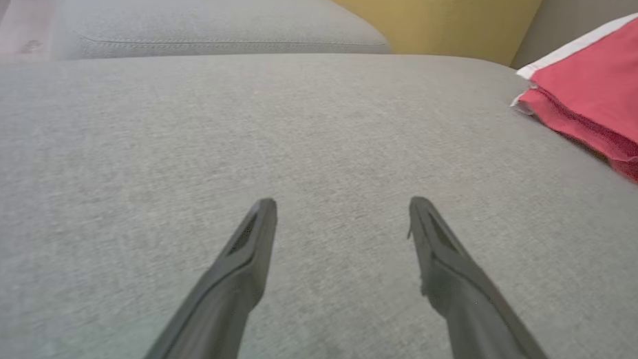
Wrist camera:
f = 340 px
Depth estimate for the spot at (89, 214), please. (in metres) 0.14 metres.
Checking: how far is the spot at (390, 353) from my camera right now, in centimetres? 12 centimetres.
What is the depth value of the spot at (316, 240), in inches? 6 inches.
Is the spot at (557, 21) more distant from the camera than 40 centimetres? Yes.
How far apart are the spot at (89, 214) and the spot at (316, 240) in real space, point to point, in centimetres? 9 centimetres.
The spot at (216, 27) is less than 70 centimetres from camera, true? Yes.
